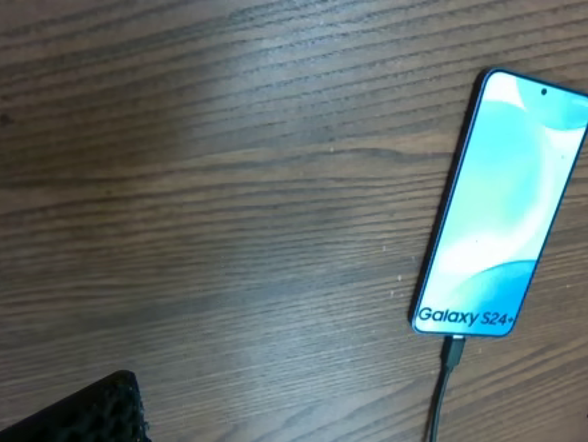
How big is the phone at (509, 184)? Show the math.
Real span ≈ 15.5 cm
Endpoints: (466, 334), (539, 80)
Apparent span = √((539 − 466)² + (334 − 80)²) = 264 px
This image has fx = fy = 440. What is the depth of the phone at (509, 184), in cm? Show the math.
Depth = focal length × real span ÷ apparent span = 440 × 15.5 ÷ 264 = 25.8 cm
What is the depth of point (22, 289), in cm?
20.4
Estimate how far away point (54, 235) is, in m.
0.200
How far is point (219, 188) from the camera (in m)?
0.213
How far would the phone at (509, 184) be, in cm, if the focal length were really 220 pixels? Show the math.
Depth = focal length × real span ÷ apparent span = 220 × 15.5 ÷ 264 = 12.9 cm
